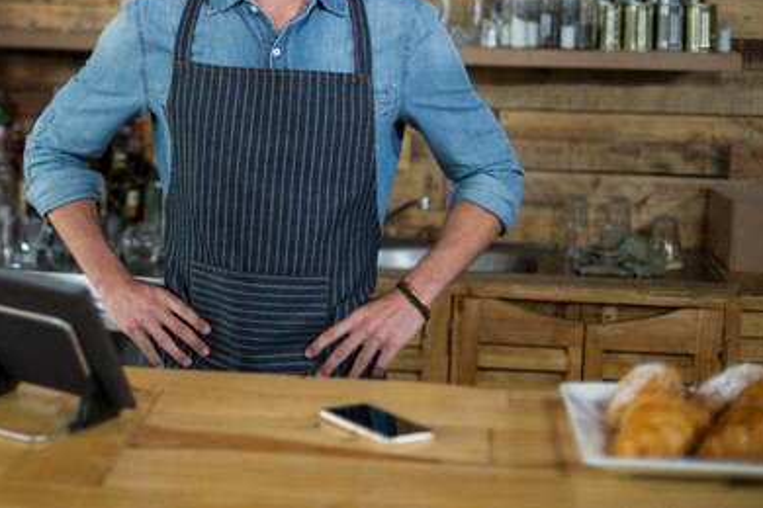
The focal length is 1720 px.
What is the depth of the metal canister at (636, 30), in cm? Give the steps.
Endpoints: (639, 1), (638, 51)
Real size ~ 13.4 cm
Apparent size = sqrt((639 - 638)**2 + (51 - 1)**2) = 50 px
Depth = focal length * real size / apparent size = 1720 * 13.4 / 50 = 461.0 cm
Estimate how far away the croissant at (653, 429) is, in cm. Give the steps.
Endpoints: (616, 422), (707, 425)
Real size ~ 10.6 cm
Apparent size = sqrt((707 - 616)**2 + (425 - 422)**2) = 91 px
Depth = focal length * real size / apparent size = 1720 * 10.6 / 91 = 200.4 cm
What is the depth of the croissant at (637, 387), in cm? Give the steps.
Endpoints: (604, 414), (680, 376)
Real size ~ 10.4 cm
Apparent size = sqrt((680 - 604)**2 + (414 - 376)**2) = 85 px
Depth = focal length * real size / apparent size = 1720 * 10.4 / 85 = 210.4 cm
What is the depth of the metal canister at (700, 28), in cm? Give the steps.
Endpoints: (700, 3), (700, 52)
Real size ~ 13.3 cm
Apparent size = 52 - 3 = 49 px
Depth = focal length * real size / apparent size = 1720 * 13.3 / 49 = 466.9 cm
